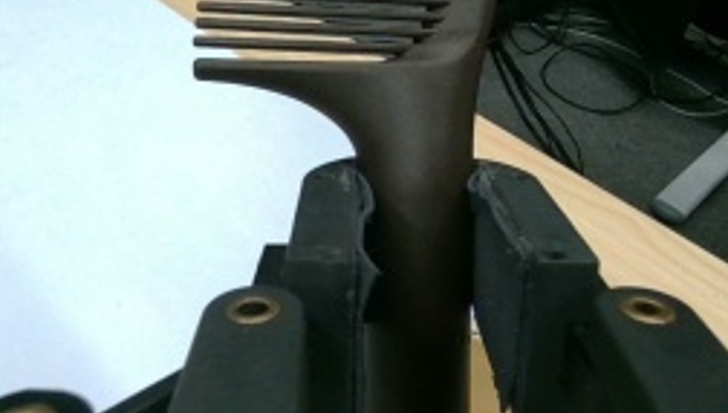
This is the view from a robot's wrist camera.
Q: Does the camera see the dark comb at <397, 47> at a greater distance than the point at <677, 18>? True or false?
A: false
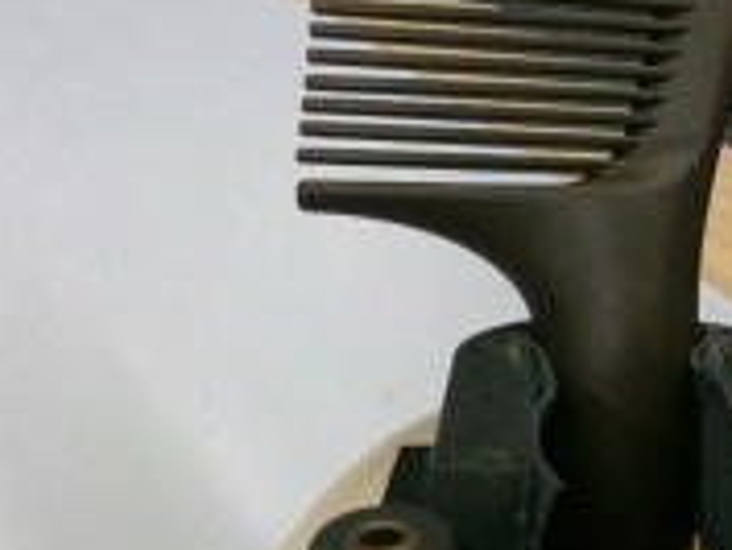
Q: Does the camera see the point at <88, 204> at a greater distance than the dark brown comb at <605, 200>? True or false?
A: true
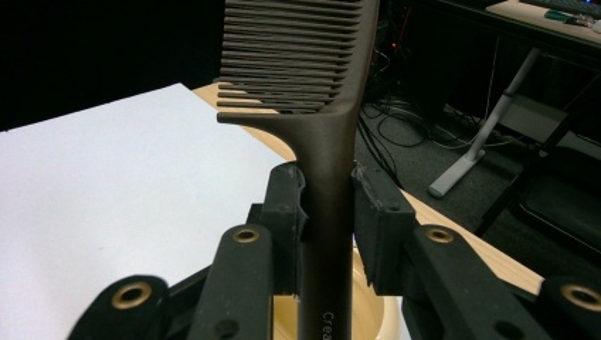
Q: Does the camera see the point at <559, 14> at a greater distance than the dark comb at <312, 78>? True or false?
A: true
